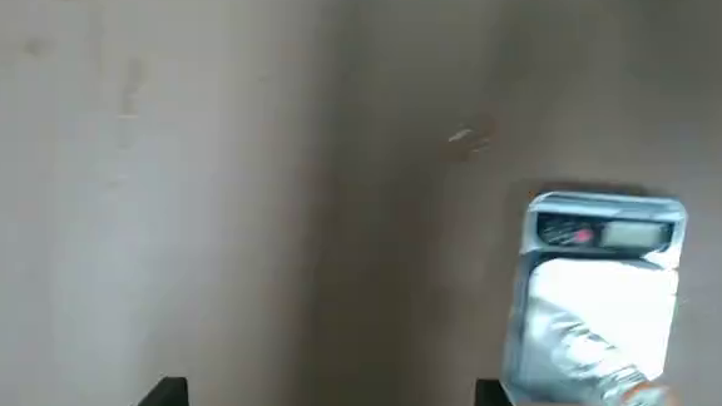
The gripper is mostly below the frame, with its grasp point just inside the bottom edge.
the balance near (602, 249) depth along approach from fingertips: 30.1 cm
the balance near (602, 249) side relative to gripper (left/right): right
